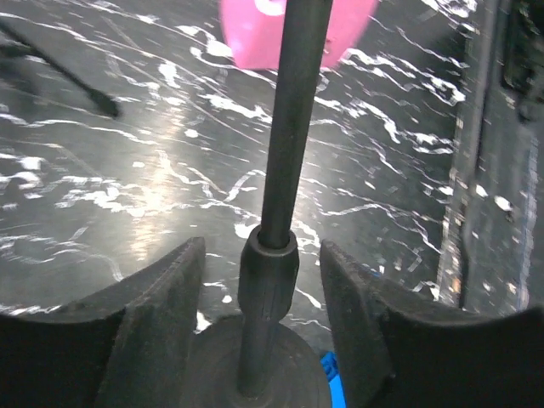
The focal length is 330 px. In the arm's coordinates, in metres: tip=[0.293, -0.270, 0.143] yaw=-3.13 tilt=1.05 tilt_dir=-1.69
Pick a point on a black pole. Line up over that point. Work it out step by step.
Black pole: at (269, 263)
Spot straight below the gripper: (261, 247)
Offset right in the picture ≈ -0.006 m (as if seen from straight overhead; perspective puts the point's pixel right of the landing spot)
Offset up in the picture ≈ -0.006 m
Picture right, in the arm's axes = (cos(yaw), sin(yaw)) = (cos(-3.13), sin(-3.13)) = (-1.000, -0.012)
Picture up, in the arm's axes = (-sin(yaw), cos(yaw)) = (0.012, -1.000)
Move = offset right * picture right + offset up * picture up = -0.006 * (-1.000, -0.012) + (-0.006) * (0.012, -1.000) = (0.006, 0.006) m
Goal = tip + move = (0.293, -0.270) + (0.006, 0.006) = (0.299, -0.264) m
Distance to move = sqrt(0.006^2 + 0.006^2) = 0.008 m
Lined up to begin with (within 0.02 m)? 0.008 < 0.02, so yes
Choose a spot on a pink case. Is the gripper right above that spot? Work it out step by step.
Pink case: at (252, 23)
Spot straight below the gripper: (261, 247)
Offset right in the picture ≈ 0.007 m (as if seen from straight overhead; perspective puts the point's pixel left of the landing spot)
Offset up in the picture ≈ 0.172 m
Picture right, in the arm's axes = (cos(yaw), sin(yaw)) = (cos(-3.13), sin(-3.13)) = (-1.000, -0.012)
Picture up, in the arm's axes = (-sin(yaw), cos(yaw)) = (0.012, -1.000)
Move = offset right * picture right + offset up * picture up = 0.007 * (-1.000, -0.012) + 0.172 * (0.012, -1.000) = (-0.005, -0.172) m
Goal = tip + move = (0.293, -0.270) + (-0.005, -0.172) = (0.288, -0.442) m
Distance to move = sqrt((-0.005)^2 + (-0.172)^2) = 0.172 m
Lined up (within 0.02 m)? 0.172 >= 0.02, so no
